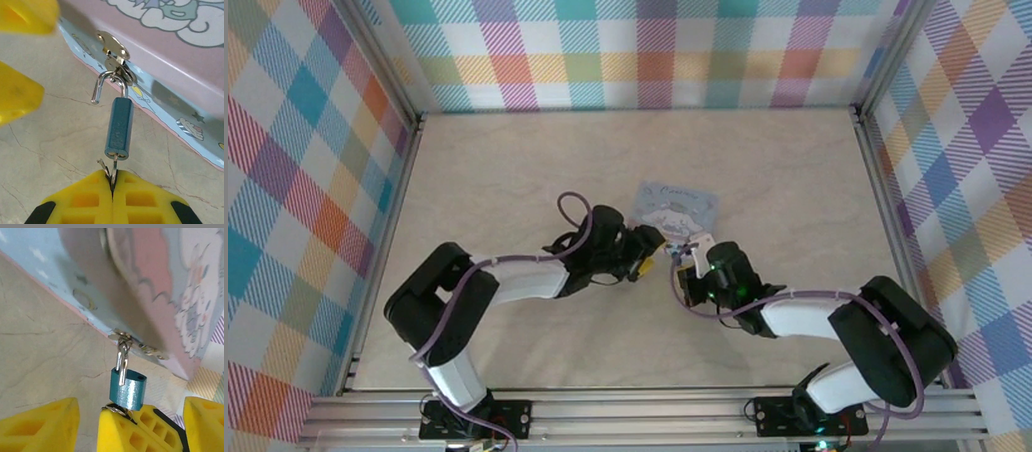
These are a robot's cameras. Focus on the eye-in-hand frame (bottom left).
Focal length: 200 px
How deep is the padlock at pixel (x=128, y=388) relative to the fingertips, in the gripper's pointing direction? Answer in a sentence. The axial distance from the jaws to the padlock at pixel (x=128, y=388) is 0.033 metres.
